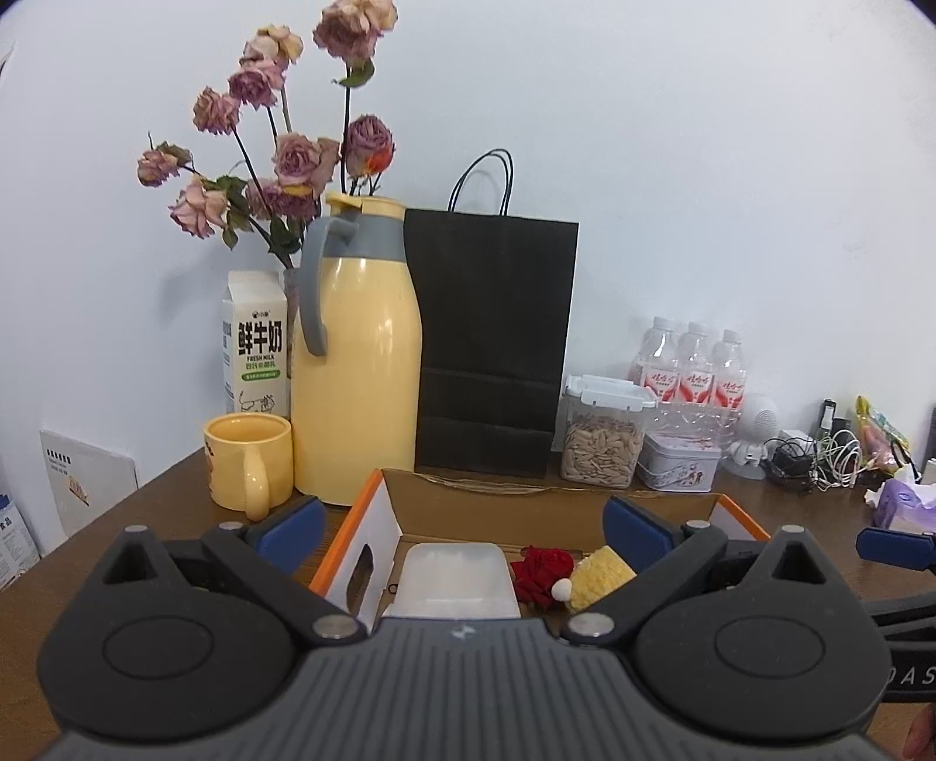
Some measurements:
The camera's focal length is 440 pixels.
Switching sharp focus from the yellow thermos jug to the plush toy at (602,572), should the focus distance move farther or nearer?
nearer
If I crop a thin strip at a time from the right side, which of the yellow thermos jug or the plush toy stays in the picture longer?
the yellow thermos jug
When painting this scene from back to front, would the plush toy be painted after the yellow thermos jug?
yes
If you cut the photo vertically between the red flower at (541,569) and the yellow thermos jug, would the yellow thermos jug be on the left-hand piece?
yes
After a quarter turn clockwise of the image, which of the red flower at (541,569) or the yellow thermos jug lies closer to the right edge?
the yellow thermos jug
